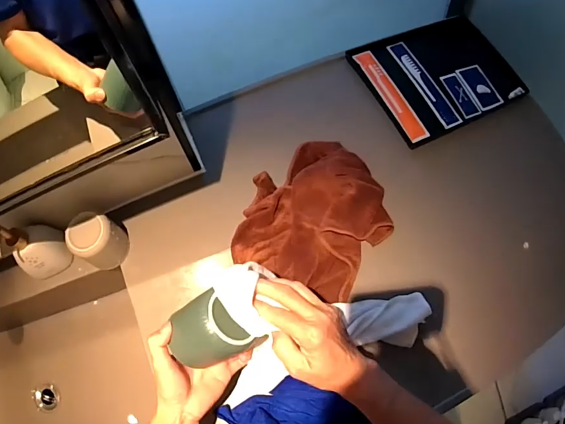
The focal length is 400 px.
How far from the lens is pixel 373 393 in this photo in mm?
390

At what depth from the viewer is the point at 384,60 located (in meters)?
0.75

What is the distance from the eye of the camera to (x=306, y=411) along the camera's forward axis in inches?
20.45

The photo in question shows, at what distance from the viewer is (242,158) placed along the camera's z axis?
0.68 m

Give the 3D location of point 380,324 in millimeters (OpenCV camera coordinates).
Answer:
(147, 159, 550)

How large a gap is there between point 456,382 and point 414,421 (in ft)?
1.09

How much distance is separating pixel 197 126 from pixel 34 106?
1.337 ft

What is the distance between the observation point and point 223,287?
1.328ft

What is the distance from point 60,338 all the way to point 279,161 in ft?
1.84

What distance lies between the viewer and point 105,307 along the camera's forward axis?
0.72 m

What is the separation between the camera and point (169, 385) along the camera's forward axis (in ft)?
1.32

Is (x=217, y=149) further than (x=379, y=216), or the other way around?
(x=217, y=149)

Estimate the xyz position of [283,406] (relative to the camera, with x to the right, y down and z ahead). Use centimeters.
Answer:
(1.4, 27.5, 52.1)

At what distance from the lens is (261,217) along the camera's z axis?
612 millimetres

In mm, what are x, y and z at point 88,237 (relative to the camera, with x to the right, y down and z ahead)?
(-287, 39, 542)

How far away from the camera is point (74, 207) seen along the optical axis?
1.929 ft

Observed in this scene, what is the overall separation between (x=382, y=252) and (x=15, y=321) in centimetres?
77.7

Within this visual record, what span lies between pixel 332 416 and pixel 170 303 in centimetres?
30.2

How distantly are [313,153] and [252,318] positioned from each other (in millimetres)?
354
